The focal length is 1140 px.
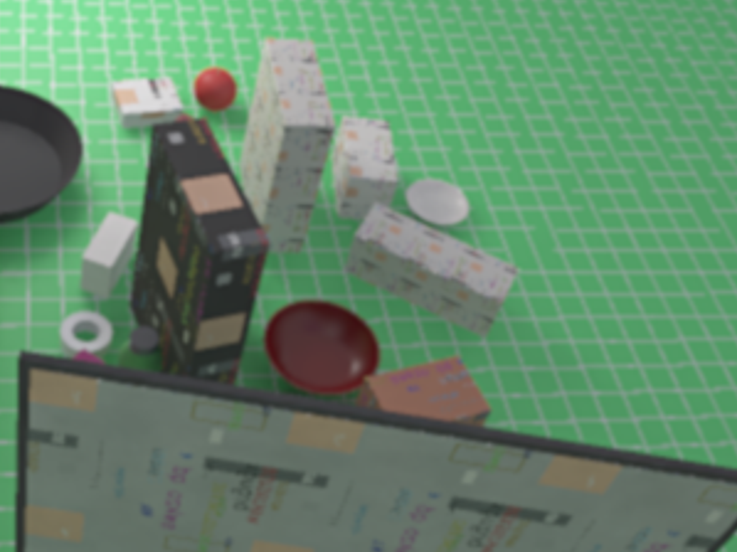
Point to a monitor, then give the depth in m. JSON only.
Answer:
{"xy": [346, 545], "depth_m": 0.908}

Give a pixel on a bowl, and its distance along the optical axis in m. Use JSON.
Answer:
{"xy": [437, 200], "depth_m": 1.573}

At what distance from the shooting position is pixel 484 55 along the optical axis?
72.37 inches

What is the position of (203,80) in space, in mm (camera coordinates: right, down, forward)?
(-228, -271, 1558)

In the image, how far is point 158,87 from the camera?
156.3 centimetres

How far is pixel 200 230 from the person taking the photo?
1.050m

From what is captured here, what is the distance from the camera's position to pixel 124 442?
81.2cm

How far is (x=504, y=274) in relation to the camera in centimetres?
141.4

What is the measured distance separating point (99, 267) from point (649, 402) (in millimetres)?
680

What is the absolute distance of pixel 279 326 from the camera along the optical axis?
52.64 inches

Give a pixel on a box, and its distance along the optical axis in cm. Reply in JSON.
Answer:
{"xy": [430, 269], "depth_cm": 139.0}

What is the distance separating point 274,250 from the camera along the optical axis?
1439 mm

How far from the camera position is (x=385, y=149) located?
1509 mm

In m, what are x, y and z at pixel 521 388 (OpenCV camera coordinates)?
(0.181, 0.134, 1.388)
